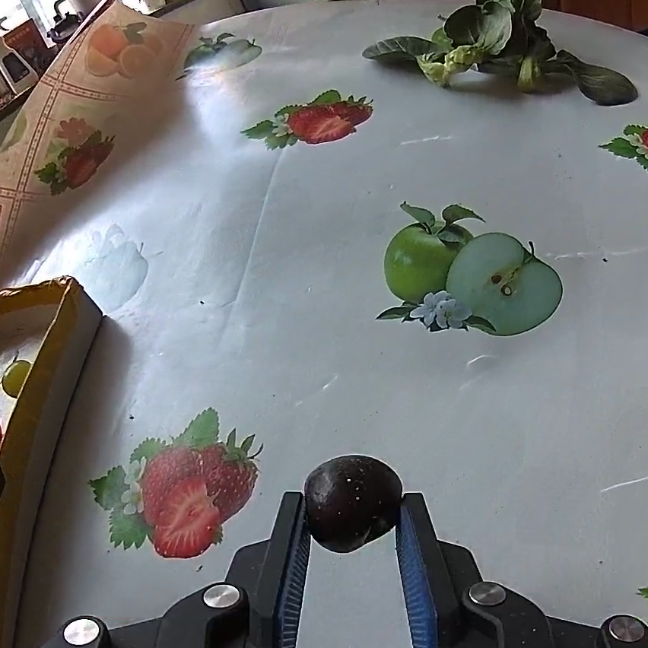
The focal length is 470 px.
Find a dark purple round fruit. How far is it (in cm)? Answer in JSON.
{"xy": [353, 503], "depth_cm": 11.2}
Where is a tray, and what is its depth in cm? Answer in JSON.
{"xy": [49, 387], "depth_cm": 21.8}
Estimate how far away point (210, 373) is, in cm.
23.5
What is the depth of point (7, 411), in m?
0.260
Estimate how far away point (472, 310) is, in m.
0.213
